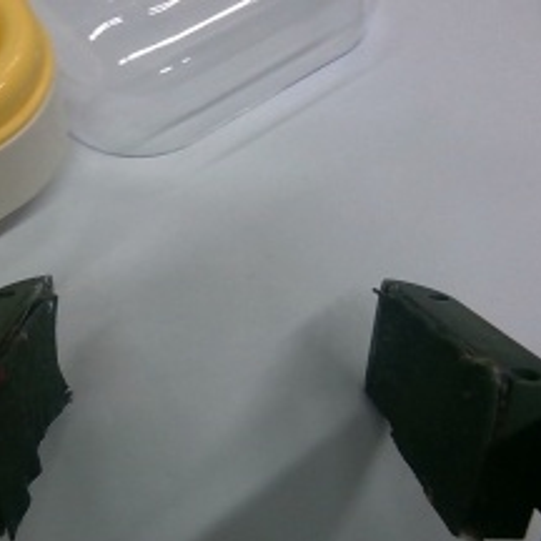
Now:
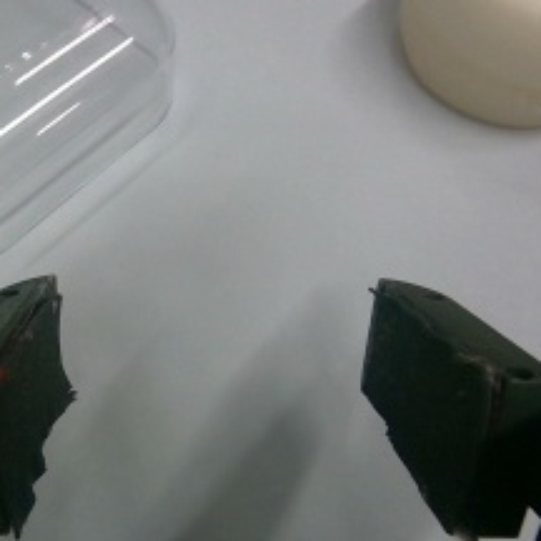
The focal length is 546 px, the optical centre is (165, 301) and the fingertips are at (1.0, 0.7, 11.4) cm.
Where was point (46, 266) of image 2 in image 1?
[208, 177]
